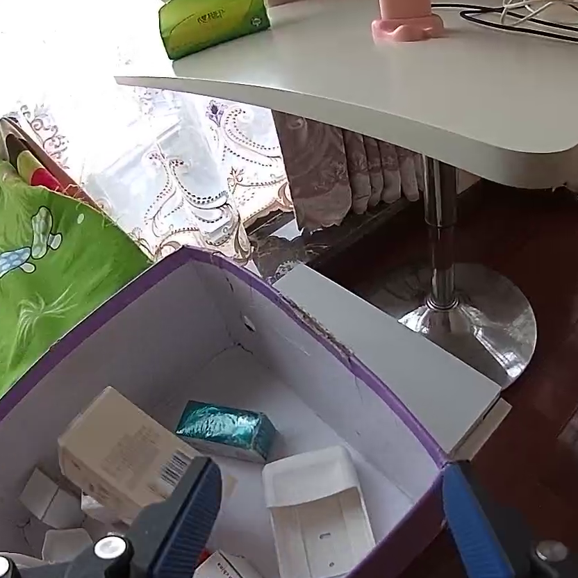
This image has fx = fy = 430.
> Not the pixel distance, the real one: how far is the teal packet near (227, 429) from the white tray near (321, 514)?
Around 9.0 cm
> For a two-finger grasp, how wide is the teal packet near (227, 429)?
Around 3.7 cm
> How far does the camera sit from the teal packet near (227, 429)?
Around 29.7 cm
